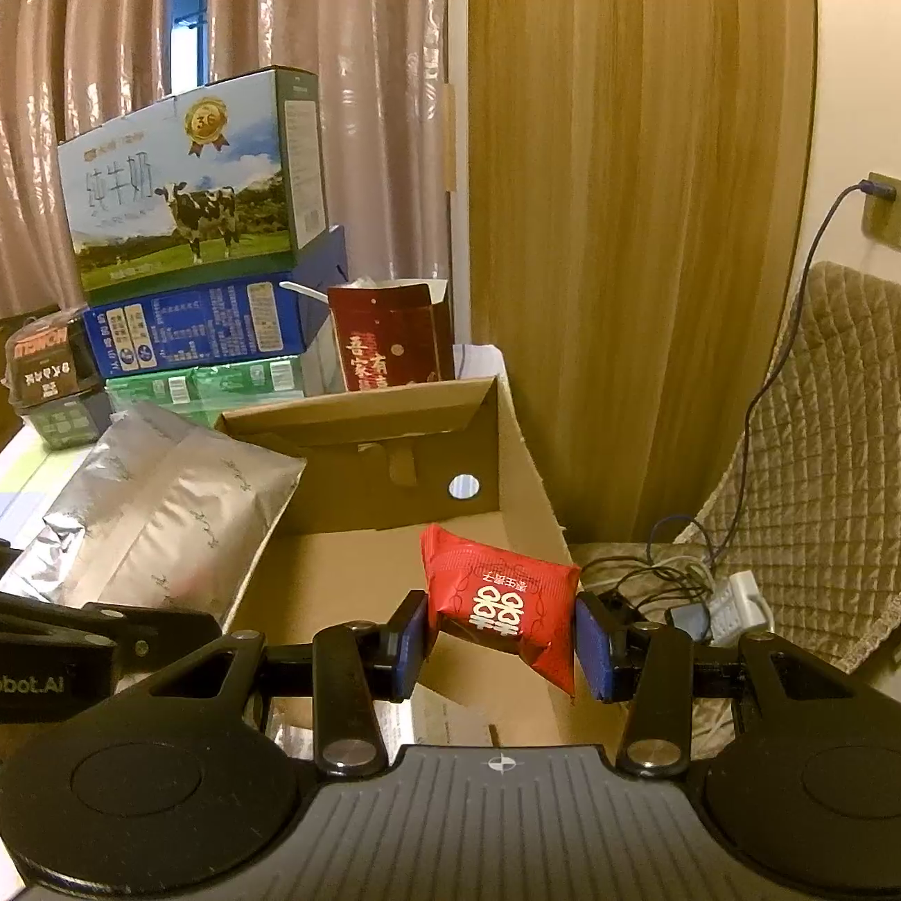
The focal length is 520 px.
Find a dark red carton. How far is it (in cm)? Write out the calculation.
Location: (392, 340)
Edges: (336, 339), (450, 324)
Size in the image = √((450 - 336)² + (339 - 324)²) = 115 px
True size ≈ 11.1 cm
Depth = focal length · true size / size in the image = 520 · 11.1 / 115 = 50.2 cm
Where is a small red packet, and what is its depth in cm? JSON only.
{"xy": [503, 600], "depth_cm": 12.9}
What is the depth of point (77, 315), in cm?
45.7
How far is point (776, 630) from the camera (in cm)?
64.2
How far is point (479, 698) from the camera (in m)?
0.310
